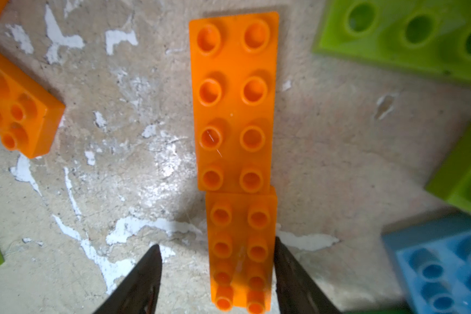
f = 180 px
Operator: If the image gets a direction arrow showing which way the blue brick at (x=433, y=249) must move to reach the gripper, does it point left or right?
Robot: left
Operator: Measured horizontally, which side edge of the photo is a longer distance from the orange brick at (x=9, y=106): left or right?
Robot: right
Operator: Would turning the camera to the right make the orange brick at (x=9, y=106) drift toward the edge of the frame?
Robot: yes
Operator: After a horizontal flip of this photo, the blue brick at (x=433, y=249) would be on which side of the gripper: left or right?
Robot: left
